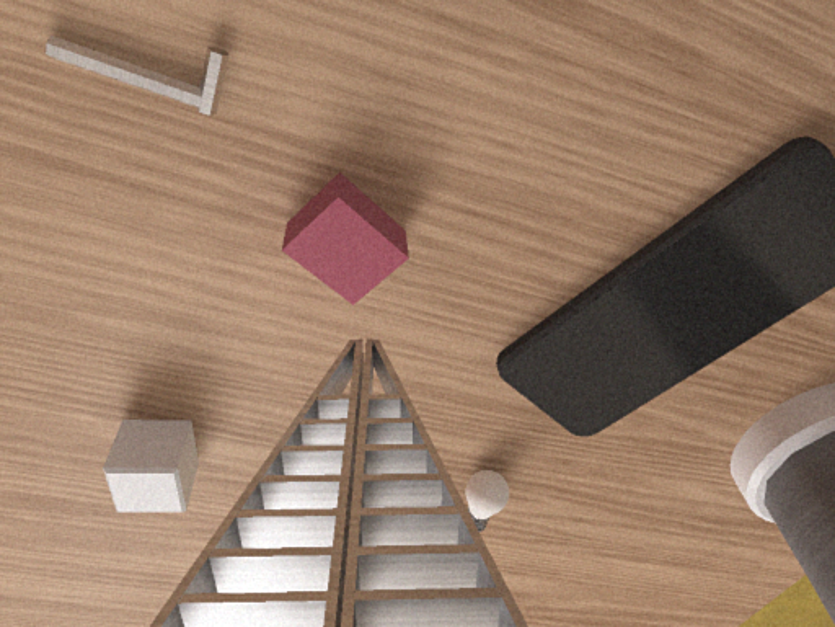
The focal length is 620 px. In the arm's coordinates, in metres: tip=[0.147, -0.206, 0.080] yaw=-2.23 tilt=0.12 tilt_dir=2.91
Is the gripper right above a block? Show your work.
Block: pixel (346, 240)
Going straight down, the gripper lands at: (364, 255)
Gap right in the image ≈ -0.006 m
Gap up in the image ≈ 0.006 m
Image right, in the arm's axes = (cos(yaw), sin(yaw)) = (cos(-2.23), sin(-2.23)) = (-0.612, -0.790)
Image up, in the arm's axes = (-sin(yaw), cos(yaw)) = (0.790, -0.612)
Move = gap right × image right + gap up × image up = -0.006 × (-0.612, -0.790) + 0.006 × (0.790, -0.612) = (0.008, 0.001) m
Goal = tip + move = (0.147, -0.206) + (0.008, 0.001) = (0.155, -0.205) m
Length of the move = √(0.008² + 0.001²) = 0.008 m
Lined up (within 0.02 m)? 0.008 < 0.02, so yes
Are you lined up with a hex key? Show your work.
Hex key: pixel (147, 77)
Going straight down, the gripper lands at: (364, 255)
Gap right in the image ≈ -0.060 m
Gap up in the image ≈ 0.055 m
Image right, in the arm's axes = (cos(yaw), sin(yaw)) = (cos(-2.23), sin(-2.23)) = (-0.612, -0.790)
Image up, in the arm's axes = (-sin(yaw), cos(yaw)) = (0.790, -0.612)
Move = gap right × image right + gap up × image up = -0.060 × (-0.612, -0.790) + 0.055 × (0.790, -0.612) = (0.080, 0.014) m
Goal = tip + move = (0.147, -0.206) + (0.080, 0.014) = (0.227, -0.192) m
Length of the move = √(0.080² + 0.014²) = 0.081 m
Lined up (within 0.02 m)? 0.081 ≥ 0.02, so no
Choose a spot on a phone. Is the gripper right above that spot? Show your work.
Phone: pixel (685, 294)
Going straight down, the gripper lands at: (364, 255)
Gap right in the image ≈ 0.123 m
Gap up in the image ≈ -0.030 m
Image right, in the arm's axes = (cos(yaw), sin(yaw)) = (cos(-2.23), sin(-2.23)) = (-0.612, -0.790)
Image up, in the arm's axes = (-sin(yaw), cos(yaw)) = (0.790, -0.612)
Move = gap right × image right + gap up × image up = 0.123 × (-0.612, -0.790) + (-0.030) × (0.790, -0.612) = (-0.099, -0.079) m
Goal = tip + move = (0.147, -0.206) + (-0.099, -0.079) = (0.048, -0.285) m
Length of the move = √((-0.099)² + (-0.079)²) = 0.127 m
Lined up (within 0.02 m)? 0.127 ≥ 0.02, so no
